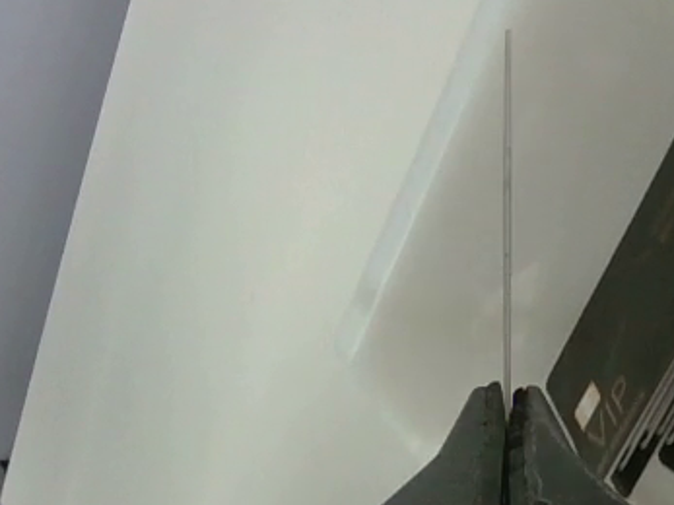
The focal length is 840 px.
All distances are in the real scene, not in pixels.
* **direct distance the spot at pixel <41, 107>–the spot at pixel <253, 129>:** 9 inches
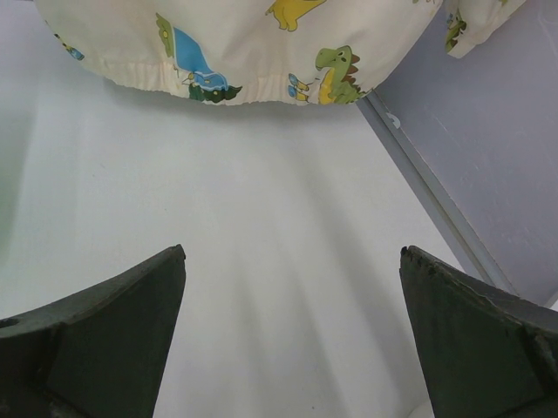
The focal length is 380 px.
* **direct distance the spot at pixel <135, 192>–the spot at pixel <495, 366>:** 10 inches
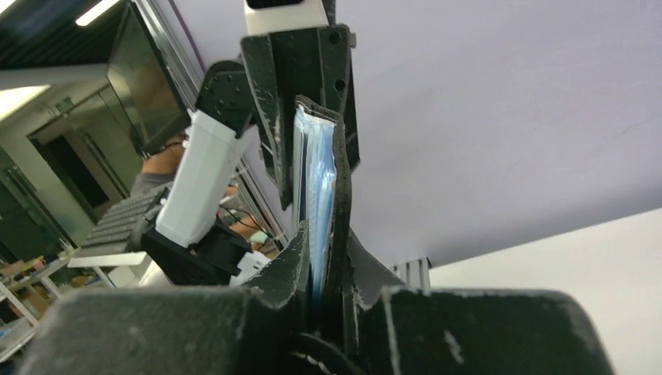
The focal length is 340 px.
* **direct distance the spot at pixel <574, 210>–the spot at pixel <31, 191>:** 218 inches
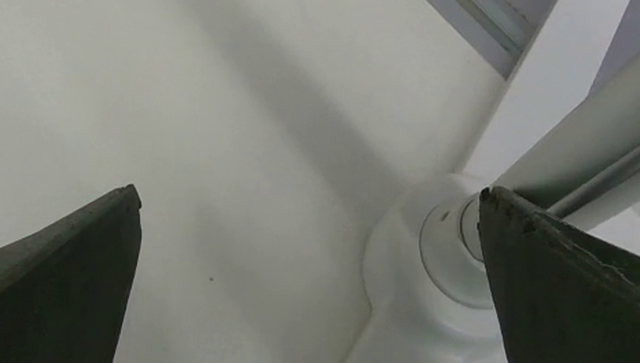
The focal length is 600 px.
* **direct distance the spot at pixel <250, 322>–the spot at pixel <393, 147>:** 3 inches
